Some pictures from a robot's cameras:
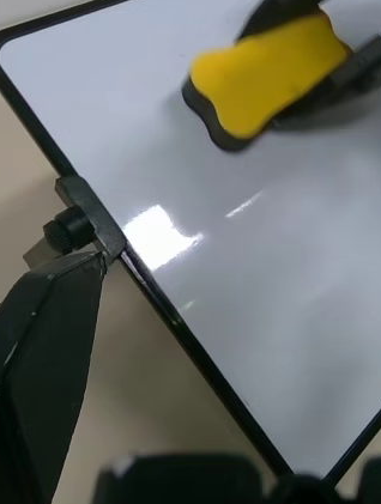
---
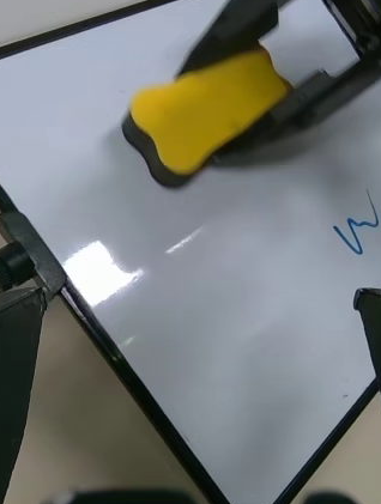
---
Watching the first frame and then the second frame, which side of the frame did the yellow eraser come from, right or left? right
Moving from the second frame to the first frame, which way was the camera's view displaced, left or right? left
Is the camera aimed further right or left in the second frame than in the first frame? right
